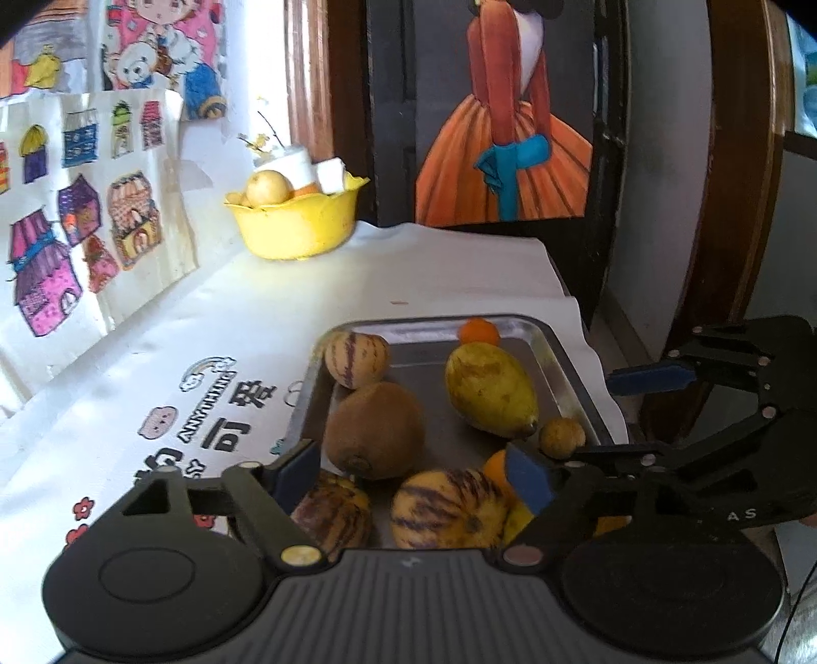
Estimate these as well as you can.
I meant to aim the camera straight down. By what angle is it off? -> 58°.
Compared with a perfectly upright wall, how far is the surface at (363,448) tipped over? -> 49°.
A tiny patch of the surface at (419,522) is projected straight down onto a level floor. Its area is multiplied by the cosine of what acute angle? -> 36°.
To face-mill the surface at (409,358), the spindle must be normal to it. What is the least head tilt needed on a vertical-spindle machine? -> 1°.
